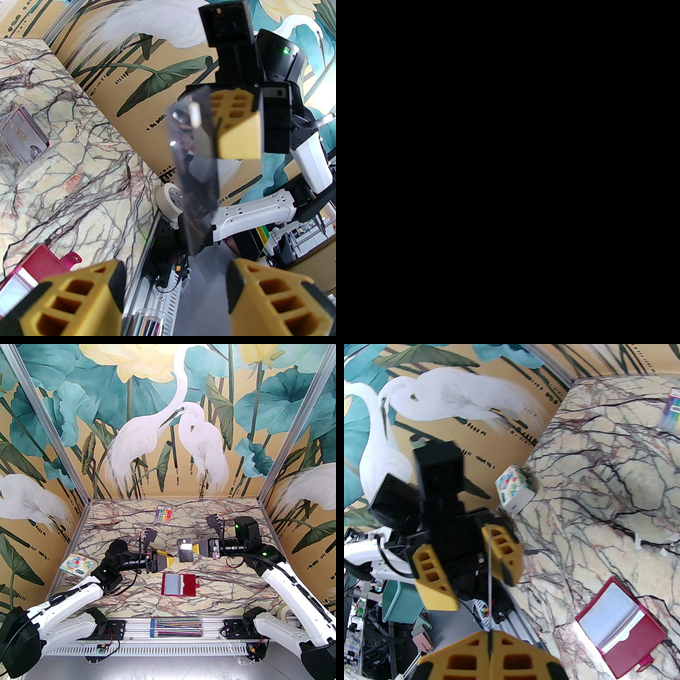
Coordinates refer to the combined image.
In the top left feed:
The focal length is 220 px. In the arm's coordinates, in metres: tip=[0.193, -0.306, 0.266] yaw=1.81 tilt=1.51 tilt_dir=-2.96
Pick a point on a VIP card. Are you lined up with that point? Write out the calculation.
VIP card: at (24, 137)
Spot straight below the gripper: (27, 311)
Offset right in the picture ≈ -0.135 m
Offset up in the picture ≈ 0.226 m
Picture right, in the arm's axes = (cos(yaw), sin(yaw)) = (cos(1.81), sin(1.81)) = (-0.237, 0.972)
Picture up, in the arm's axes = (-sin(yaw), cos(yaw)) = (-0.972, -0.237)
Move = offset right · picture right + offset up · picture up = -0.135 · (-0.237, 0.972) + 0.226 · (-0.972, -0.237) = (-0.188, -0.185) m
Goal = tip + move = (0.193, -0.306) + (-0.188, -0.185) = (0.005, -0.491) m
Length of the move = √((-0.188)² + (-0.185)²) = 0.264 m
Lined up (within 0.02 m)? 0.264 ≥ 0.02, so no
